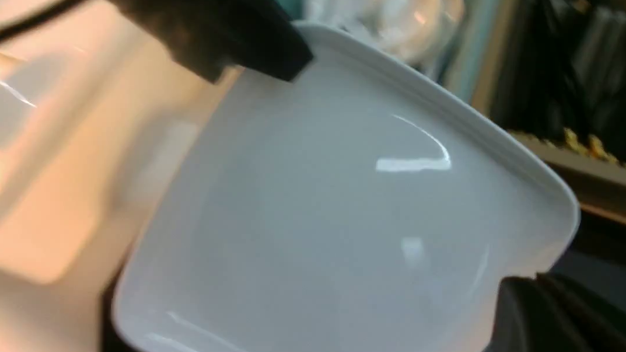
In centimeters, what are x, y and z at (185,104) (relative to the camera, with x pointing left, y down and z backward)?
(12.9, -7.3, -54.6)

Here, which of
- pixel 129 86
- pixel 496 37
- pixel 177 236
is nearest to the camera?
pixel 177 236

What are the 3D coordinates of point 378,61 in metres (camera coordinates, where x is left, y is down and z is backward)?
(-0.038, -0.066, -0.301)

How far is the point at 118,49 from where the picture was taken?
0.403 meters

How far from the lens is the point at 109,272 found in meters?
0.465

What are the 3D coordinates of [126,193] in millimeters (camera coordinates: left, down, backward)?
(172, 16, -502)

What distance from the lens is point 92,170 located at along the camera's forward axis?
1.689ft

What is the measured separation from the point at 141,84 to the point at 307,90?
11.69 inches

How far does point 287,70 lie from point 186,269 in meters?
0.123

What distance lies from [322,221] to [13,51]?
0.451 m

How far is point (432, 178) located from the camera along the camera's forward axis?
12.42 inches

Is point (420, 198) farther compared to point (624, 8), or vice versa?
point (624, 8)

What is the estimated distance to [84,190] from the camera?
19.92 inches

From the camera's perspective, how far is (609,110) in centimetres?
49.0

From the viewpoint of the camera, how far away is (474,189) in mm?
321

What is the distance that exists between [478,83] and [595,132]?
0.477 ft

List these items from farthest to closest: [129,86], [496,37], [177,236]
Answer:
[129,86] → [496,37] → [177,236]

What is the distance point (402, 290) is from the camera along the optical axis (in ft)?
1.036

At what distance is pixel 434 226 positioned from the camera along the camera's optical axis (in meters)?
0.317

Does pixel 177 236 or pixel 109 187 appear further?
pixel 109 187

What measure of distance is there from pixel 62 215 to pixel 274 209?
0.927ft

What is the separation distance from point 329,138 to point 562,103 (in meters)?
0.304

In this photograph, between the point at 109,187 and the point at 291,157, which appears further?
the point at 109,187
